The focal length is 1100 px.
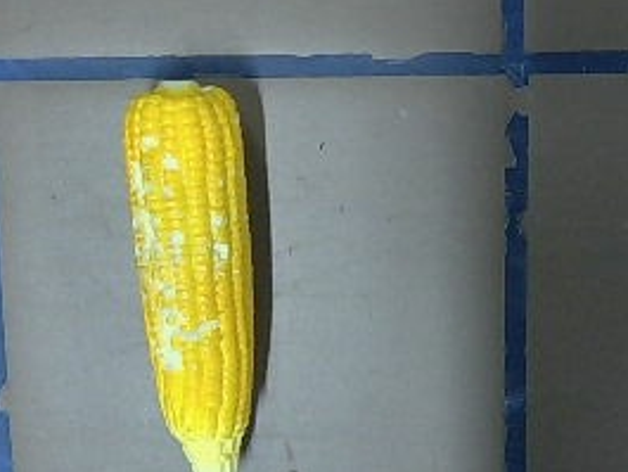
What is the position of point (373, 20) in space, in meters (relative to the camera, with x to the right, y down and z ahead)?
(0.026, -0.094, 0.472)

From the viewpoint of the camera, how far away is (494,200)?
0.487m

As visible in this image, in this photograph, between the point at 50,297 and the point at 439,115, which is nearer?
the point at 439,115

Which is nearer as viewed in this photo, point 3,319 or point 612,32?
point 612,32

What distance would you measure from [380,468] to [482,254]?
0.369 ft

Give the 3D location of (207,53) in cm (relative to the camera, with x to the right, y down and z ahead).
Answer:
(-4.7, -8.0, 48.1)

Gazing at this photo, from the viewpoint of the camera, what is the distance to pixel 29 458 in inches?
20.99

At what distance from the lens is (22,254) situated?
50.9 centimetres

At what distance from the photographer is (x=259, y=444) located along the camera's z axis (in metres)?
0.523

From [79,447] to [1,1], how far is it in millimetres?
208

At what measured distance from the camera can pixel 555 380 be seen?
50.5cm

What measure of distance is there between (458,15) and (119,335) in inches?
8.34

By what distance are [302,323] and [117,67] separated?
14.2cm

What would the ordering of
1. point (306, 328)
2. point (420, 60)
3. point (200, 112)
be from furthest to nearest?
point (306, 328), point (420, 60), point (200, 112)

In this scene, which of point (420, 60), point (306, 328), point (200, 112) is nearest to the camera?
point (200, 112)

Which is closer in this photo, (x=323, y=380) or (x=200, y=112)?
(x=200, y=112)

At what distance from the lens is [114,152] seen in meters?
0.495

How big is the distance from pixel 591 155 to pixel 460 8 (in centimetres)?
8.7

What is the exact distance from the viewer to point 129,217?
0.501m

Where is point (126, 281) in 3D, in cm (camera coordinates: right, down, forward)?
(-8.5, 2.0, 50.9)

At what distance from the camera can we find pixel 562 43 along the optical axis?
1.536ft

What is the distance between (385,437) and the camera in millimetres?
518

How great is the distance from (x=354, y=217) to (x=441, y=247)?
42mm
